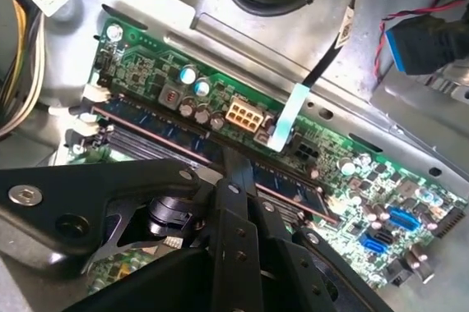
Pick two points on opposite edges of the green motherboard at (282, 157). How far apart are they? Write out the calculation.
Physical span ≈ 24.3 cm
Edges: (99, 43), (424, 246)
Span in the image = √((424 - 99)² + (246 - 43)²) = 383 px
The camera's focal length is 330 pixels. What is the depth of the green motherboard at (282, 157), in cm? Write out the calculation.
Distance = focal length · physical span / span in the image = 330 · 24.3 / 383 = 20.9 cm
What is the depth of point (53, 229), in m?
0.066
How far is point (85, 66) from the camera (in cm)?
18.5
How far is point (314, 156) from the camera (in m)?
0.183
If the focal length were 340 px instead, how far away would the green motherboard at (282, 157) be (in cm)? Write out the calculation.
Distance = focal length · physical span / span in the image = 340 · 24.3 / 383 = 21.6 cm
